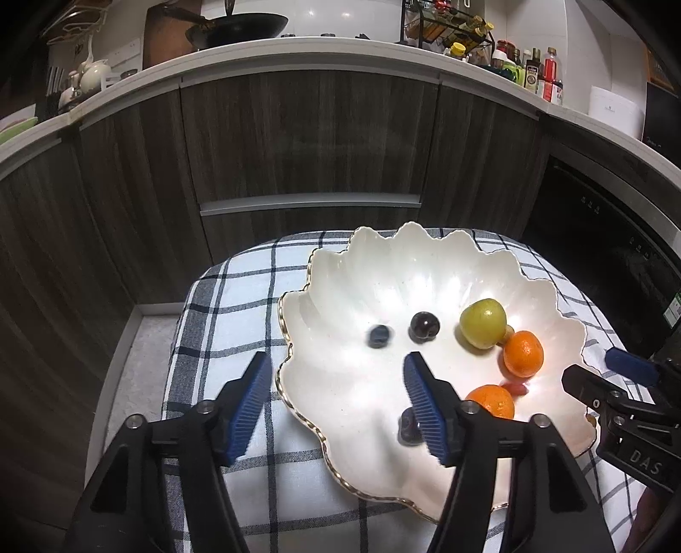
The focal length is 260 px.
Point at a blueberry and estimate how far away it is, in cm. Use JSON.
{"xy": [424, 327], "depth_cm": 22.6}
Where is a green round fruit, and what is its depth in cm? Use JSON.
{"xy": [483, 319], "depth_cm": 20.9}
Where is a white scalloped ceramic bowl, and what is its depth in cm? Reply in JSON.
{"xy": [344, 389], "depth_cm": 19.4}
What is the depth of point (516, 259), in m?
0.250
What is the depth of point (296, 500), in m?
0.136
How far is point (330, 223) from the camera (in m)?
0.677
